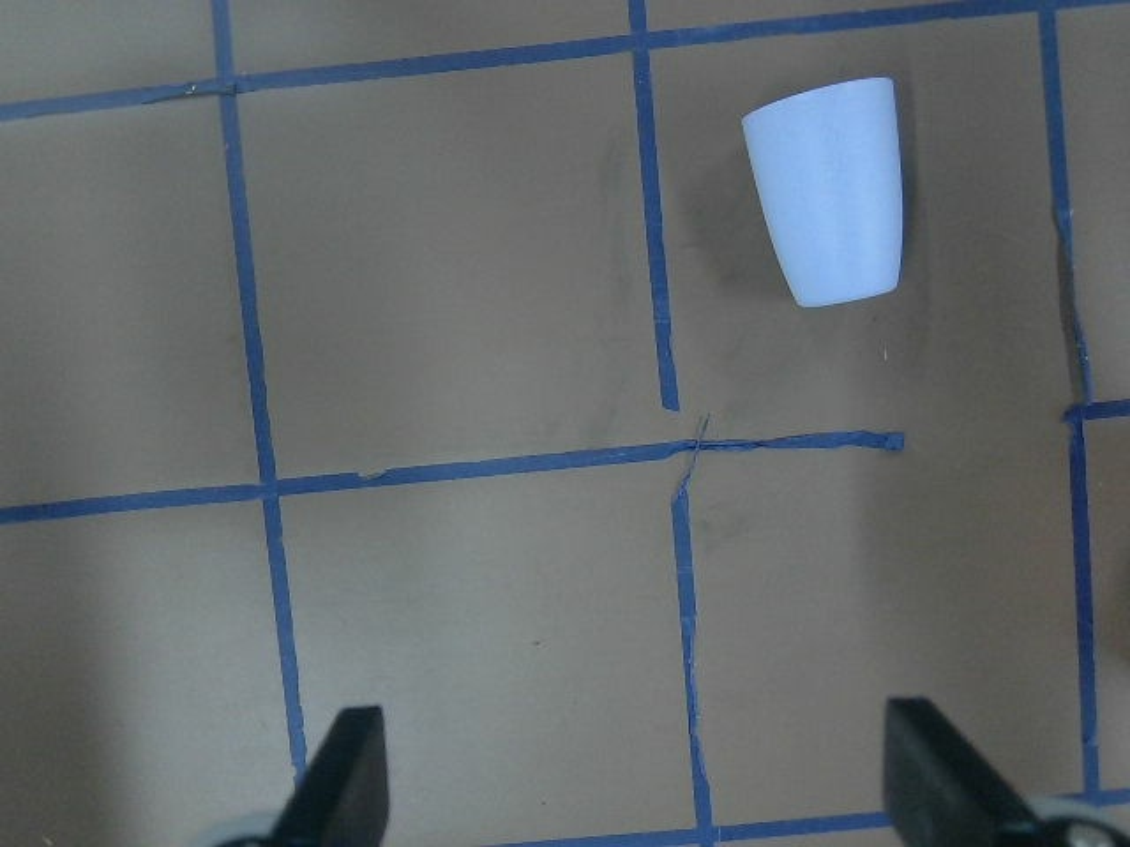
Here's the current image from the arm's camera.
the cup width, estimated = 7.0cm
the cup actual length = 10.5cm
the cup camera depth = 41.0cm
